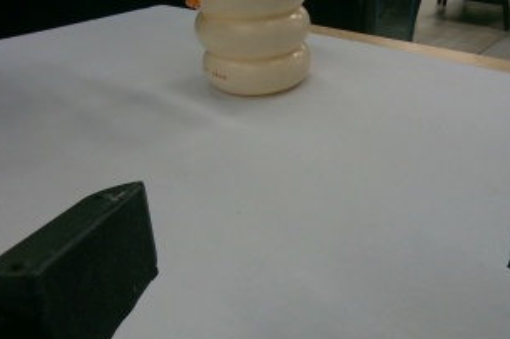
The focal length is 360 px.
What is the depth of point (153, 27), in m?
0.527
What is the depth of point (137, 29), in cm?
52.4
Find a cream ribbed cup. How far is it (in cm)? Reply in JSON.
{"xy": [253, 45], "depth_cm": 29.7}
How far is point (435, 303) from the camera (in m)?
0.158
